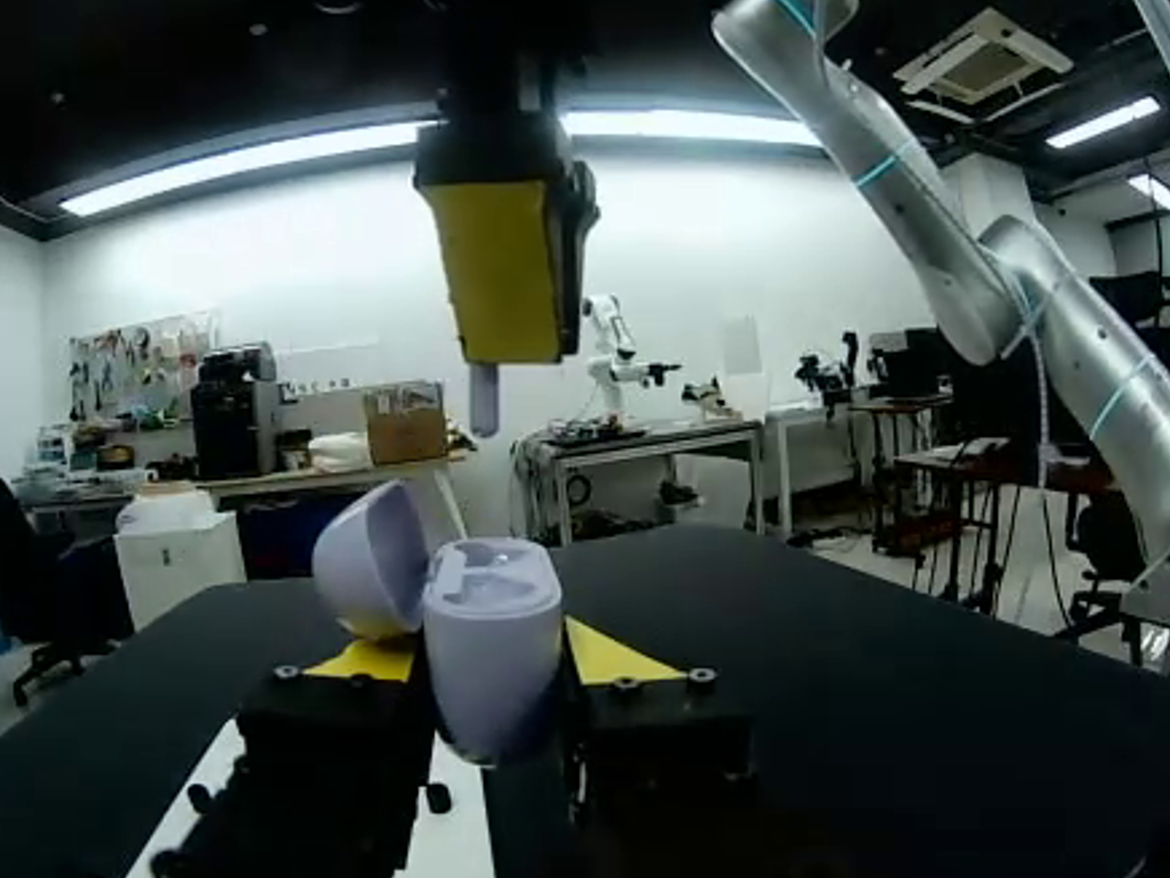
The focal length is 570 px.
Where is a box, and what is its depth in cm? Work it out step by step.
Pixel: (401, 412)
Edges: (366, 427), (443, 417)
Size in pixels = √((443 − 366)² + (427 − 417)²) = 78 px
Physical size ≈ 34.2 cm
Depth = focal length × physical size / size in pixels = 570 × 34.2 / 78 = 249.9 cm
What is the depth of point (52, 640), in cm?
172.7
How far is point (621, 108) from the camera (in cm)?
277.5
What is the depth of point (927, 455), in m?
0.873
